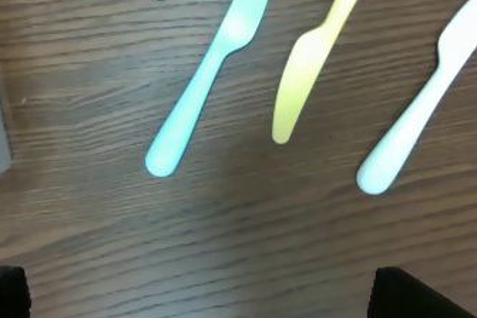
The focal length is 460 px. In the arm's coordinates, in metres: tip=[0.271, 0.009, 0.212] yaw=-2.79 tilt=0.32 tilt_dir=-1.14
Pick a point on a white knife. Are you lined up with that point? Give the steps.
White knife: at (466, 32)
Where the gripper would land: (201, 140)
Error right in the picture ≈ 0.170 m
Error up in the picture ≈ 0.073 m
Picture right, in the arm's axes = (cos(yaw), sin(yaw)) = (cos(-2.79), sin(-2.79)) = (-0.939, -0.344)
Picture up, in the arm's axes = (-sin(yaw), cos(yaw)) = (0.344, -0.939)
Move = error right · picture right + error up · picture up = 0.170 · (-0.939, -0.344) + 0.073 · (0.344, -0.939) = (-0.135, -0.127) m
New position = tip + move = (0.271, 0.009) + (-0.135, -0.127) = (0.136, -0.118) m
Length of the move = √((-0.135)² + (-0.127)²) = 0.185 m
Lined up (within 0.02 m)? 0.185 ≥ 0.02, so no
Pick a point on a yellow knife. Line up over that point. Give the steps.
Yellow knife: at (313, 46)
Where the gripper would land: (201, 140)
Error right in the picture ≈ 0.072 m
Error up in the picture ≈ 0.063 m
Picture right, in the arm's axes = (cos(yaw), sin(yaw)) = (cos(-2.79), sin(-2.79)) = (-0.939, -0.344)
Picture up, in the arm's axes = (-sin(yaw), cos(yaw)) = (0.344, -0.939)
Move = error right · picture right + error up · picture up = 0.072 · (-0.939, -0.344) + 0.063 · (0.344, -0.939) = (-0.046, -0.084) m
New position = tip + move = (0.271, 0.009) + (-0.046, -0.084) = (0.225, -0.075) m
Length of the move = √((-0.046)² + (-0.084)²) = 0.096 m
Lined up to begin with (within 0.02 m)? 0.096 ≥ 0.02, so no
